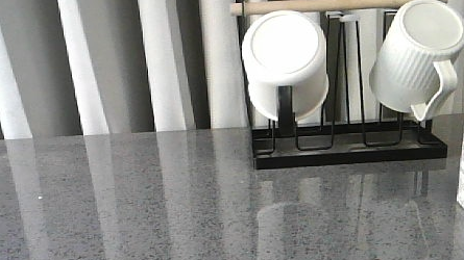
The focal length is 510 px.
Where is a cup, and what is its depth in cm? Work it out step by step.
Location: (412, 76)
Opposite edges: (384, 42), (455, 72)
Size in the image = √((455 - 384)² + (72 - 42)²) = 77 px
Physical size ≈ 8.1 cm
Depth = focal length · physical size / size in the image = 510 · 8.1 / 77 = 53.6 cm
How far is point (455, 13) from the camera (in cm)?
52.7
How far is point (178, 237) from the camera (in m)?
0.43
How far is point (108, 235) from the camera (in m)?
0.45
